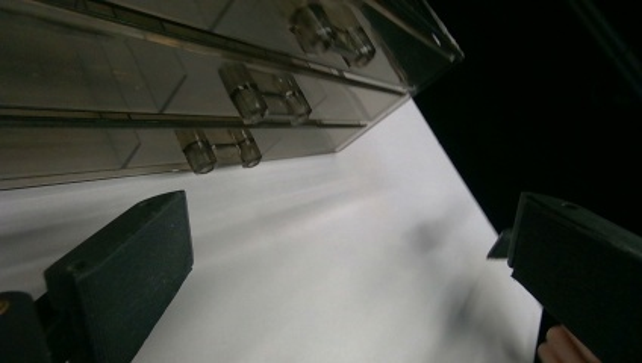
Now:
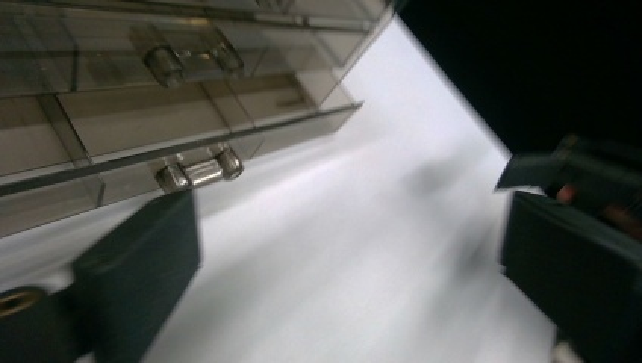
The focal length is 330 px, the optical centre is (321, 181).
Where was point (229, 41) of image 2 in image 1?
[300, 88]
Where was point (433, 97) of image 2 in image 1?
[427, 155]
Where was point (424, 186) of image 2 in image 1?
[421, 240]
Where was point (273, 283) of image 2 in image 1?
[294, 326]
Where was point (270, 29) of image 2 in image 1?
[334, 82]
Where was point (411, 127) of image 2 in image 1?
[410, 181]
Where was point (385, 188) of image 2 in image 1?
[389, 238]
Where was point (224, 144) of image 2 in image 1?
moved
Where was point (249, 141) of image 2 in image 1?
moved
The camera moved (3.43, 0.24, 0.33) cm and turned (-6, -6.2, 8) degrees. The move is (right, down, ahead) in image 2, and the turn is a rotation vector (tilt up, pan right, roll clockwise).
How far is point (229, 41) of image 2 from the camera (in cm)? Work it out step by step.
Same point in image 1: (300, 88)
Lens distortion: small
Without the rotation = (300, 88) rotated by (6, 6.2, -8) degrees = (320, 51)
Shift in x = 320 − 229 = 91 px
Pixels from centre = 320 − 321 = -1 px
Depth = (focal length × move right − pixels from centre × move ahead) / shift = (330 × 3.43 − (-1) × 0.33) / 91 = (1131.9 − (-0.33)) / 91 = 1132.23 / 91 = 12.4 cm
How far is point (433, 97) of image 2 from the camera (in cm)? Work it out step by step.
Same point in image 1: (427, 155)
Lens distortion: small
Without the rotation = (427, 155) rotated by (6, 6.2, -8) degrees = (463, 100)
Shift in x = 463 − 433 = 30 px
Pixels from centre = 463 − 321 = 142 px
Depth = (focal length × move right − pixels from centre × move ahead) / shift = (330 × 3.43 − 142 × 0.33) / 30 = (1131.9 − 46.86) / 30 = 1085.04 / 30 = 36.2 cm
